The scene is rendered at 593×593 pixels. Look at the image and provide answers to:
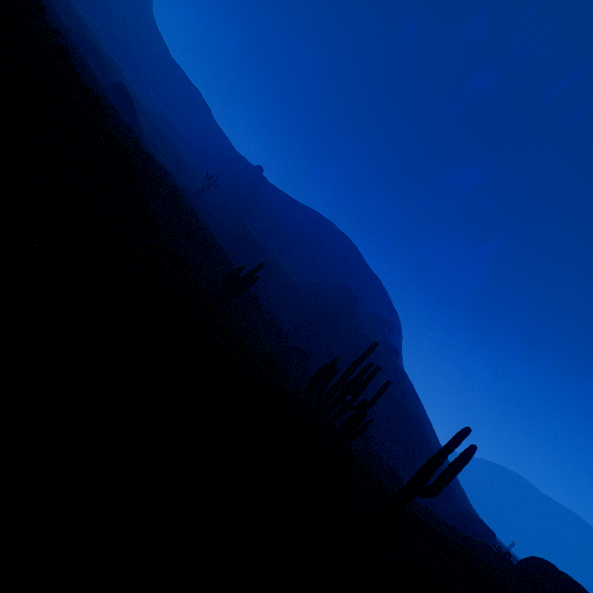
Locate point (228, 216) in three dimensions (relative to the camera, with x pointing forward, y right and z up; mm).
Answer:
(62108, -13358, 15803)

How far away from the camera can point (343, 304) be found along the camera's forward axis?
6362cm

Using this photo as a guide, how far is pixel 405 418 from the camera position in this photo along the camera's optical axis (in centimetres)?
4729

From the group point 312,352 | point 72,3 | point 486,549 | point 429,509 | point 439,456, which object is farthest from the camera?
point 72,3

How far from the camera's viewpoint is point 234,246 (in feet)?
177

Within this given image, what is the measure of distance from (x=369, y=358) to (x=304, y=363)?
24.1 meters

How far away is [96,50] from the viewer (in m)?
47.3

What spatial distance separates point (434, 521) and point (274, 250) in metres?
56.0

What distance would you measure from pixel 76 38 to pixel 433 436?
299 feet

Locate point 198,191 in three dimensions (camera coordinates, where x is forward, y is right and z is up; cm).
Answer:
(5733, -1786, 1905)

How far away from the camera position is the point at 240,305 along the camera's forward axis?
2830cm

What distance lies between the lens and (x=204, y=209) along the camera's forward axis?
59.7m

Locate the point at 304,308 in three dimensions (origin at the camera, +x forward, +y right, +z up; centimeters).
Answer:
(5637, 141, -217)

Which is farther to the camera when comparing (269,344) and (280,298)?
(280,298)

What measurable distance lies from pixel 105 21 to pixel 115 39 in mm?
3721

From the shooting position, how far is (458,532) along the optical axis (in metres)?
20.0

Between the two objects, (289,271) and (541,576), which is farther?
(289,271)

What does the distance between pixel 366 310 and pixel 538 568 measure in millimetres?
62105

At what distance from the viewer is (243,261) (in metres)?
52.2

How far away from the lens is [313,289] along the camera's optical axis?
6497 centimetres

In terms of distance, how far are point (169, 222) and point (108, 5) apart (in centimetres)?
9287

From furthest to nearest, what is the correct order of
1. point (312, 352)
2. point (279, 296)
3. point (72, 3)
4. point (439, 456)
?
point (72, 3)
point (279, 296)
point (312, 352)
point (439, 456)

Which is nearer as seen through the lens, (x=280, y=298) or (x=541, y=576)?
(x=541, y=576)
